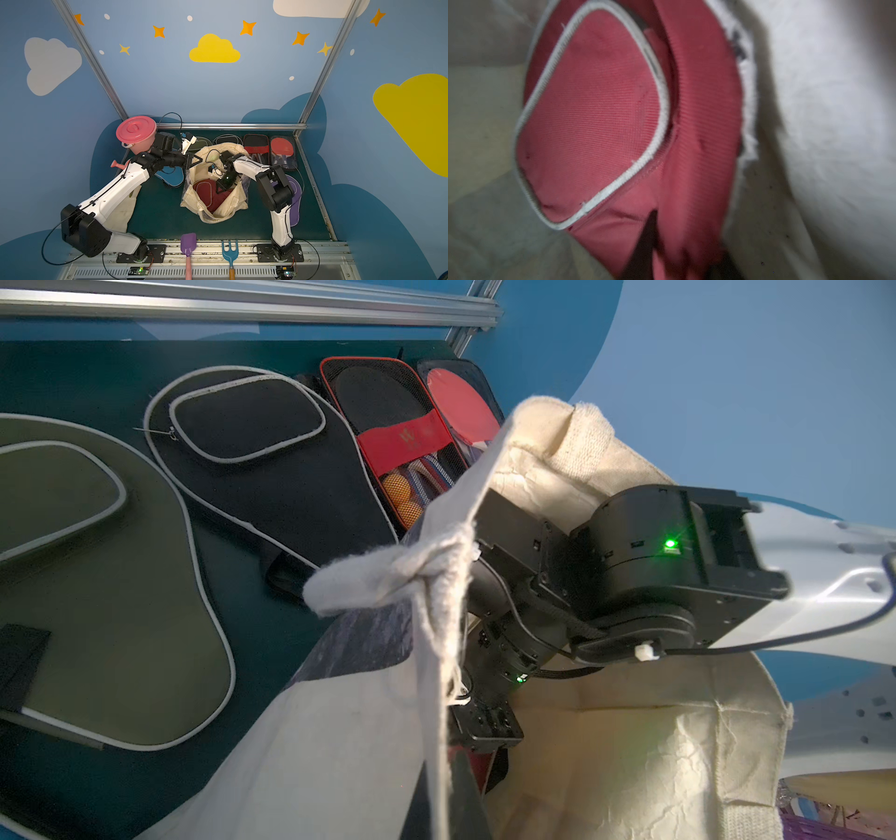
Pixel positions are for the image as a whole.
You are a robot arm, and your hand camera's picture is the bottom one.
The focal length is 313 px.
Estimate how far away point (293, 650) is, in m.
0.296
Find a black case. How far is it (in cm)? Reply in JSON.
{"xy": [270, 473], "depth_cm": 31.4}
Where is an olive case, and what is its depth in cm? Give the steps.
Position in the image: (96, 595)
Edges: (117, 438), (117, 746)
Size in the image = 746 - 438 = 308 px
True size ≈ 23.0 cm
Depth = focal length * true size / size in the image = 313 * 23.0 / 308 = 23.4 cm
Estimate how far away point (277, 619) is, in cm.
29.8
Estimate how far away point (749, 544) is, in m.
0.137
